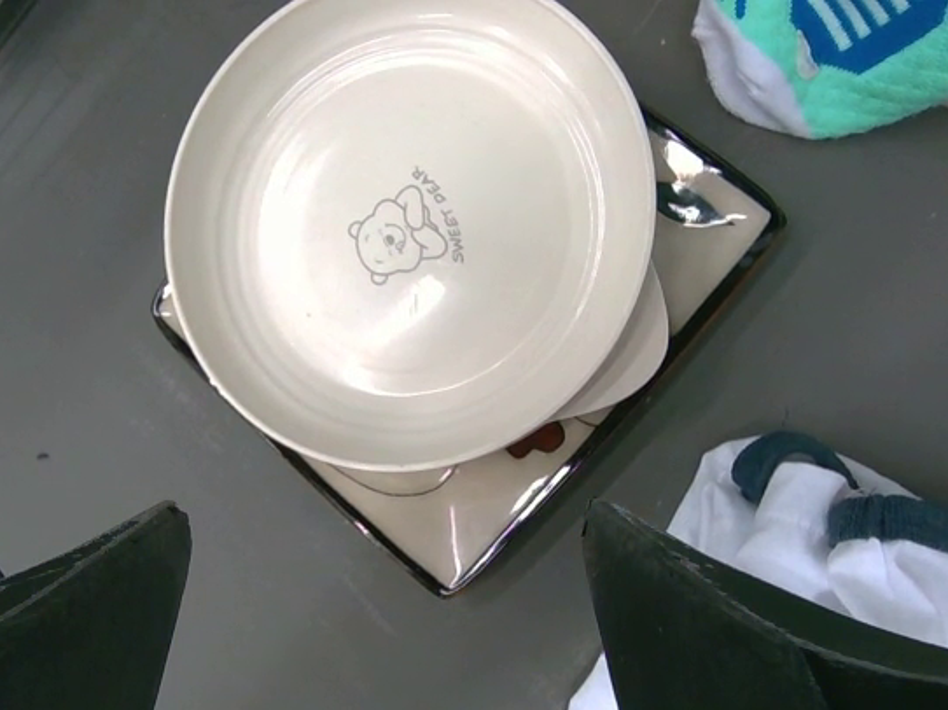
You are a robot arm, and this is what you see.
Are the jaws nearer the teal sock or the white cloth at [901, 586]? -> the white cloth
